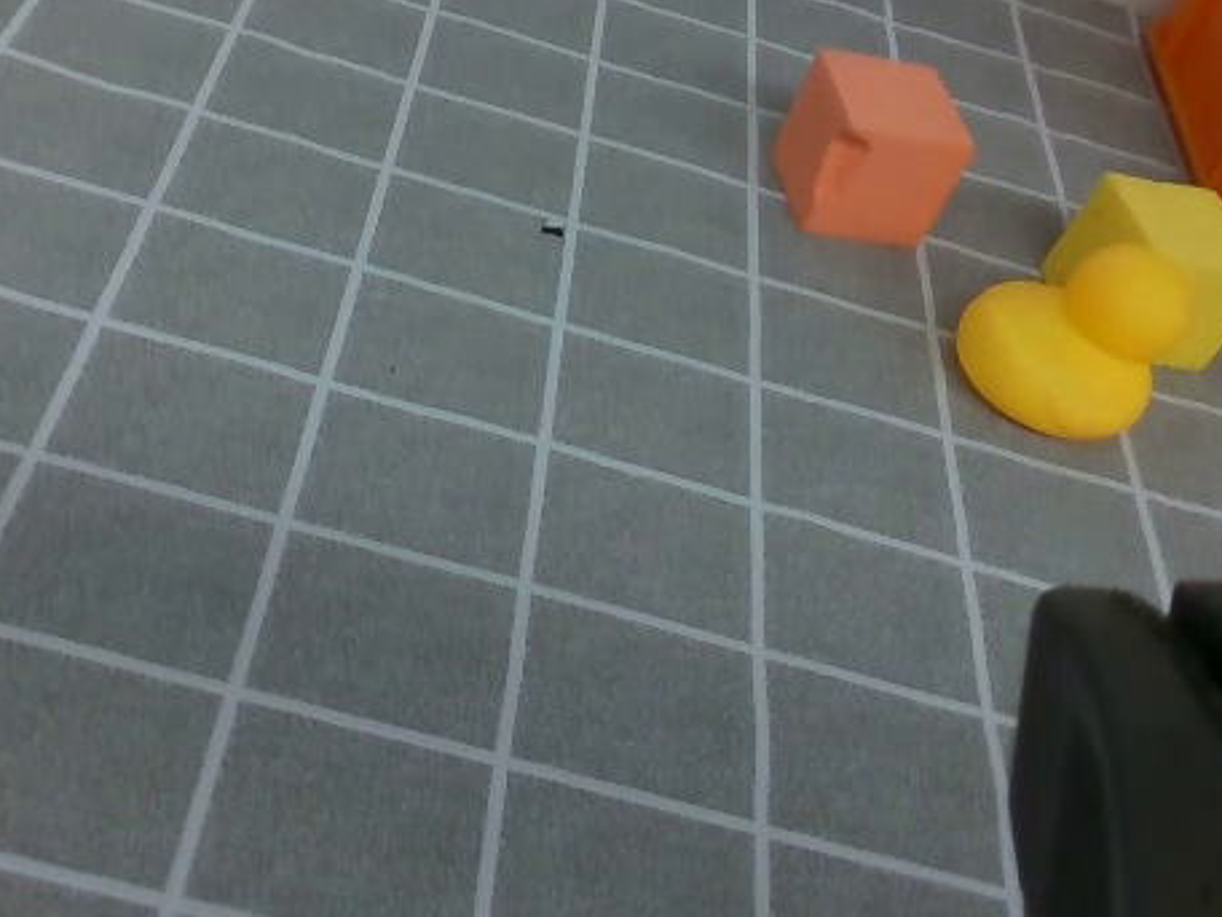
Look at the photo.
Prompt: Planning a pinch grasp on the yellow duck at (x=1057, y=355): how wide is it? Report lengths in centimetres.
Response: roughly 3.9 centimetres

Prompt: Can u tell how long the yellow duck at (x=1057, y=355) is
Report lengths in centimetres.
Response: 5.4 centimetres or so.

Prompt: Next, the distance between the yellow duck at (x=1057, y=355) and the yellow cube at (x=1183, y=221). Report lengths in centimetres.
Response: Estimated: 6.0 centimetres.

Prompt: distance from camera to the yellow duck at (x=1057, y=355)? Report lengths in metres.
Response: The yellow duck at (x=1057, y=355) sits about 0.403 metres away.

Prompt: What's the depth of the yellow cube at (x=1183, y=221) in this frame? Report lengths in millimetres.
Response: Depth: 429 millimetres.

